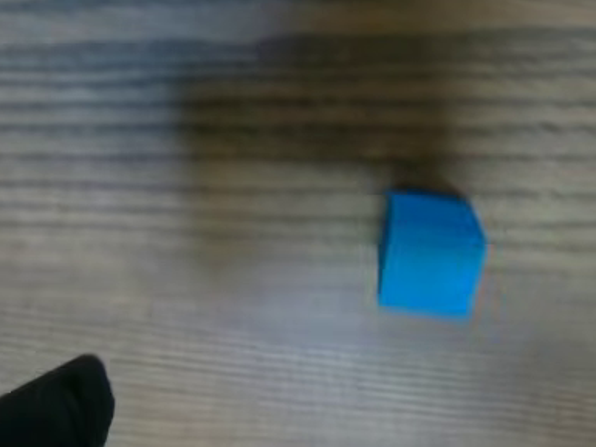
How far is the wooden table at [96, 133] from where the picture was taken? (in m) A rough figure will do. Reply in plain English.
That's 0.16 m.
The spot at pixel [369, 263] is it farther from camera than the blue cube at [431, 254]?
yes
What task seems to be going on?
Probably reaching to pick up a block
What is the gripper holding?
Nothing
distance camera the spot at pixel [0, 149]
(in m) A rough figure will do. Reply in plain English.
Its depth is about 0.17 m.
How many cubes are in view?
One
